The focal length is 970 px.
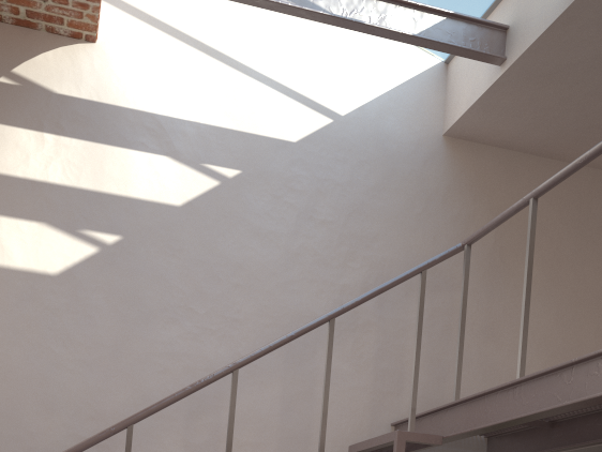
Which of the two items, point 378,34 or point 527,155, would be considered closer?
point 378,34

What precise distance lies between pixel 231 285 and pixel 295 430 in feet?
3.33

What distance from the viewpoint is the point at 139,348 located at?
6.21 metres

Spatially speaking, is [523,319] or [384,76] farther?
[384,76]

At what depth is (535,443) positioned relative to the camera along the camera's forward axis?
5.97 metres

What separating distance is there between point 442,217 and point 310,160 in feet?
3.26

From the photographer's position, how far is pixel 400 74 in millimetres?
7263

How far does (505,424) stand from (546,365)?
2.11 m

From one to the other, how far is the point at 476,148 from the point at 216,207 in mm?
1917

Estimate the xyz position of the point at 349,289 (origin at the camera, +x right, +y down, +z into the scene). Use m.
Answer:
(0.33, 0.41, 6.70)

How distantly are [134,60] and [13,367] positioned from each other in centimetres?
210

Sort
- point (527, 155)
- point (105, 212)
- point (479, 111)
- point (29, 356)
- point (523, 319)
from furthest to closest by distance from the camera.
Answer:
point (527, 155), point (479, 111), point (105, 212), point (29, 356), point (523, 319)

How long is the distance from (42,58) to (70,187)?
797mm

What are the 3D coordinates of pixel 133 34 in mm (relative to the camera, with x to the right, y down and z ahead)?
(-1052, -1133, 6823)

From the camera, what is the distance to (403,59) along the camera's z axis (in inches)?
288

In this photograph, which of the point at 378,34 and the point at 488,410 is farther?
the point at 378,34

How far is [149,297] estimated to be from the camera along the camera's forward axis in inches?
249

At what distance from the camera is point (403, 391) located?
6584 millimetres

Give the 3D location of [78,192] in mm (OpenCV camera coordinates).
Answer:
(-1376, -188, 6417)

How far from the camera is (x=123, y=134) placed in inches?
260

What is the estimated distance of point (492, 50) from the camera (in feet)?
21.0

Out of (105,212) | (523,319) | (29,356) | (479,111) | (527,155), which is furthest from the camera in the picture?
(527,155)

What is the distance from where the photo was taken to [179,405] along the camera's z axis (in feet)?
20.2
